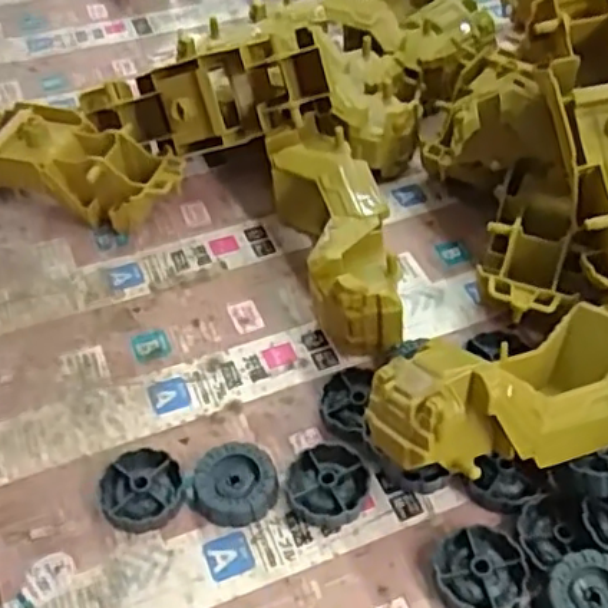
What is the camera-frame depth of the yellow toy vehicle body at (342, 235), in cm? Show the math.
Edge pixels: (303, 119), (388, 352)
Actual size across the view ≈ 14.2 cm
Size in pixels = √((388 − 303)² + (352 − 119)²) = 248 px
Focal length ≈ 810 px
Depth = focal length × actual size / size in pixels = 810 × 14.2 / 248 = 46.4 cm
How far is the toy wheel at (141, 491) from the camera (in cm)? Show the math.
Edge pixels: (97, 491), (185, 491)
Actual size across the view ≈ 4.1 cm
Size in pixels = 185 − 97 = 88 px
Depth = focal length × actual size / size in pixels = 810 × 4.1 / 88 = 37.7 cm
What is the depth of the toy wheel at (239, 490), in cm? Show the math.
Edge pixels: (190, 484), (278, 484)
Actual size across the view ≈ 4.1 cm
Size in pixels = 278 − 190 = 88 px
Depth = focal length × actual size / size in pixels = 810 × 4.1 / 88 = 37.7 cm
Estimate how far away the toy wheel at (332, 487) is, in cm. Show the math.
Edge pixels: (327, 443), (327, 532)
Actual size across the view ≈ 4.2 cm
Size in pixels = 532 − 443 = 89 px
Depth = focal length × actual size / size in pixels = 810 × 4.2 / 89 = 38.2 cm
